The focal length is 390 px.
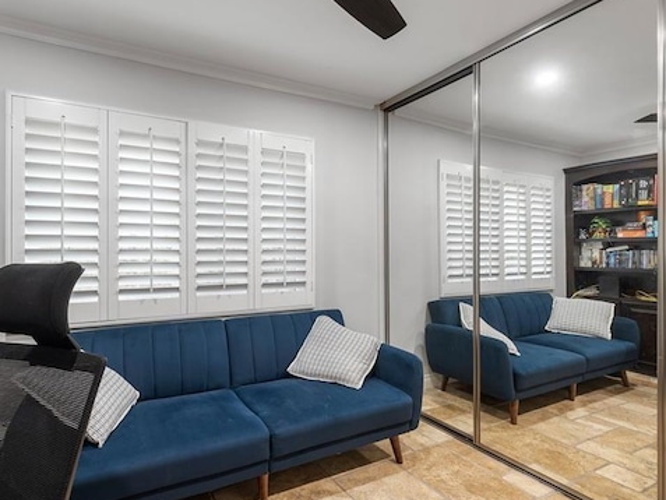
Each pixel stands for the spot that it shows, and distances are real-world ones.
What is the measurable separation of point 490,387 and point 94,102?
322cm

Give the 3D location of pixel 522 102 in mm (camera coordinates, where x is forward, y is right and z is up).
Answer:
(2690, 1207, 950)

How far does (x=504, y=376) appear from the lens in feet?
9.03

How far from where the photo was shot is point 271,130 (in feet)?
9.60

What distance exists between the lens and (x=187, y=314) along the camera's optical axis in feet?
8.27

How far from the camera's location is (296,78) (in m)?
2.94

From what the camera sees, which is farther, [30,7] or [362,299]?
[362,299]

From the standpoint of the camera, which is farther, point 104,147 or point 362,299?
point 362,299

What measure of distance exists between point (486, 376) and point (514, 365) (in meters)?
0.20

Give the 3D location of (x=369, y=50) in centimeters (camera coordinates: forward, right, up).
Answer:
(262, 22, 130)

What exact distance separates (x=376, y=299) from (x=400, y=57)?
75.1 inches

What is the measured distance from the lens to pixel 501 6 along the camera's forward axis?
7.36 ft

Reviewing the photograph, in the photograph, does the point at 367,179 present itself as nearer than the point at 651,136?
No

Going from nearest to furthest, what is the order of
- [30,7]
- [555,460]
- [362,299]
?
[30,7] → [555,460] → [362,299]

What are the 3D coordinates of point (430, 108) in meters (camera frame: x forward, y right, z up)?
(3.33, 0.78, 1.16)

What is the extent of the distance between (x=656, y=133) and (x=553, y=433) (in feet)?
5.86

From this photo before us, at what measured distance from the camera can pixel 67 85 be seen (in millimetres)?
2193

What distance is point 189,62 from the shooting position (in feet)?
8.36

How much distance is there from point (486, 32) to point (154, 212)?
2329 millimetres

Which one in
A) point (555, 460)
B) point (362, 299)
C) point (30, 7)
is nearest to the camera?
point (30, 7)

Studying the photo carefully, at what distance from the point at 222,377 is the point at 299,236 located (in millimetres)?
1179

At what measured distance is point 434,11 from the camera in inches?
88.3

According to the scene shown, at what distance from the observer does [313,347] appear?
8.82ft
